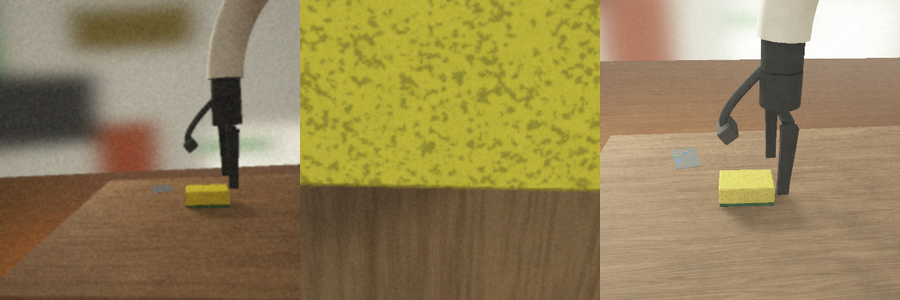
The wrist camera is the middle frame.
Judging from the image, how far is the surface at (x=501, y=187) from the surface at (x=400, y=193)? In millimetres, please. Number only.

51

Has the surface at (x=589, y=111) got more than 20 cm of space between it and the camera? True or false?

False.

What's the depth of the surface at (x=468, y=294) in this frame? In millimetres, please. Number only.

182

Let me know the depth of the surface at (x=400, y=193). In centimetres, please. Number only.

16.2

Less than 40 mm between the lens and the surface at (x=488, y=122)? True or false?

False.

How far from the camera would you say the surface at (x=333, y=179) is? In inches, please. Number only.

4.4

